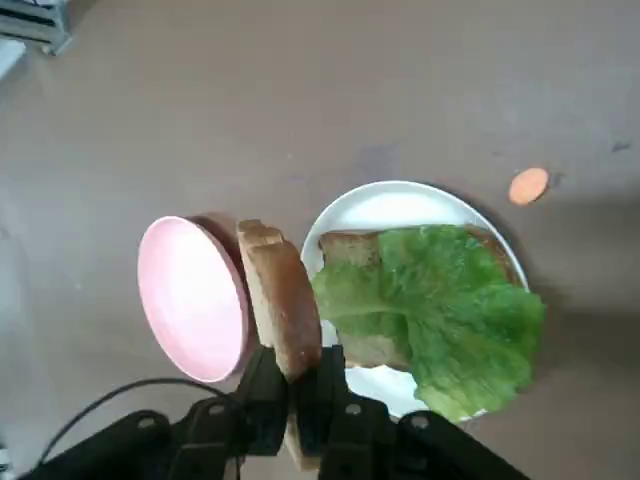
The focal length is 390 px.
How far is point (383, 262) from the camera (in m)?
0.268
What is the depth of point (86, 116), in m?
0.566
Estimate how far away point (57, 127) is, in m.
0.630
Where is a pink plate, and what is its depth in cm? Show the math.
Location: (192, 292)
Edges: (166, 217), (220, 379)
Apparent size = √((220 − 166)² + (379 − 217)²) = 171 px
Actual size ≈ 19.5 cm
Depth = focal length × actual size ÷ apparent size = 390 × 19.5 ÷ 171 = 44.5 cm
